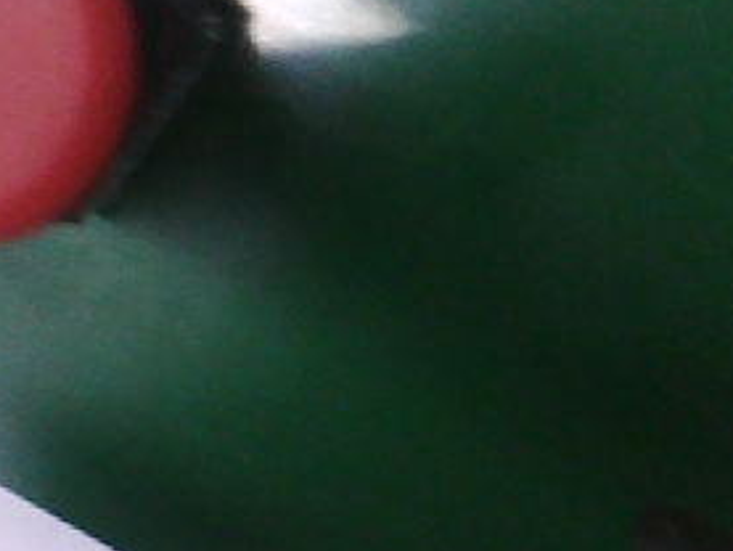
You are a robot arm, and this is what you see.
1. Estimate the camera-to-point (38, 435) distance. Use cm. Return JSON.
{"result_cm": 20.3}
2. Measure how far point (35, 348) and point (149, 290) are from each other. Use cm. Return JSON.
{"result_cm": 2.1}
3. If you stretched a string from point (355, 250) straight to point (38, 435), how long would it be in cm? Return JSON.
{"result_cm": 5.8}
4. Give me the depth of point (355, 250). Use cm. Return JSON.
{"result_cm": 19.9}
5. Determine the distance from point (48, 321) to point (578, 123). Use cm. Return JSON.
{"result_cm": 8.5}
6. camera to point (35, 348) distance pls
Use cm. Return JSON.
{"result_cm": 20.1}
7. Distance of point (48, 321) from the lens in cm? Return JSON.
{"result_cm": 20.0}
